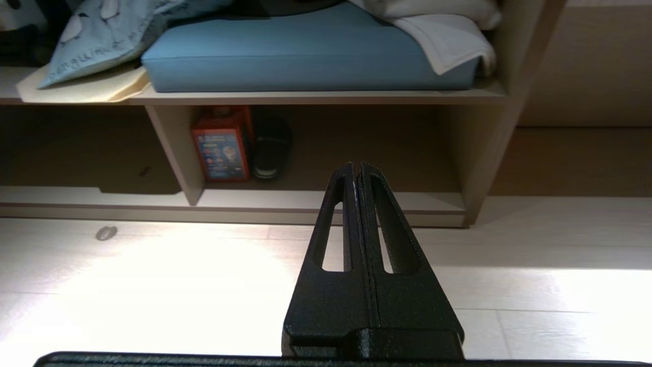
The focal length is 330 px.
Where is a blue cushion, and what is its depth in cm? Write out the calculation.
Position in the image: (329, 49)
Opposite edges: (150, 48), (418, 45)
Size in the image = √((418 - 150)² + (48 - 45)²) = 268 px
Actual size ≈ 57.0 cm
Distance from the camera = focal length · actual size / size in the image = 330 · 57.0 / 268 = 70.2 cm
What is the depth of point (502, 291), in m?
0.823
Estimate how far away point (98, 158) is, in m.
1.141
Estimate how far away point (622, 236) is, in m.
0.920
